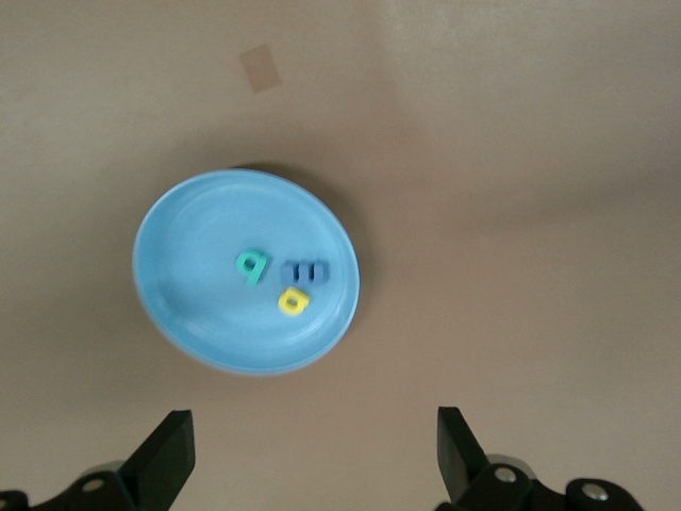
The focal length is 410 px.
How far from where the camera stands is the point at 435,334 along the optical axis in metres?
0.407

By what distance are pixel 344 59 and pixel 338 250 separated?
15.3cm

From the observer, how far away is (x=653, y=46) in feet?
0.986

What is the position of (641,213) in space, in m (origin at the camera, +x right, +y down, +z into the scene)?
(0.255, -0.040, 0.351)

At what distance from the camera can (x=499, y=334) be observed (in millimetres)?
404

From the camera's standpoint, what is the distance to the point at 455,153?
0.335m

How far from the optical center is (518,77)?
0.311 meters

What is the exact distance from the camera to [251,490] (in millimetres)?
508

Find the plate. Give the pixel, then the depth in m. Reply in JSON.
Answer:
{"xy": [192, 318], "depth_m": 0.395}

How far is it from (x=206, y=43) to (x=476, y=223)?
0.851 ft

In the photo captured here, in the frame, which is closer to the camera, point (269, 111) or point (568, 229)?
point (269, 111)

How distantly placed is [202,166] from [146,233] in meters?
0.074

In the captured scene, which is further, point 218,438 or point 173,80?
point 218,438

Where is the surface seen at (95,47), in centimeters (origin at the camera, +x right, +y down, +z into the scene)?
(-18.9, -16.2, 31.1)

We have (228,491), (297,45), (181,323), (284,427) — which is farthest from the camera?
(228,491)

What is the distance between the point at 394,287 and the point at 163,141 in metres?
0.237

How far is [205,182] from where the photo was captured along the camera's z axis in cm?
33.4

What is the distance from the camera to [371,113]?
1.065 ft
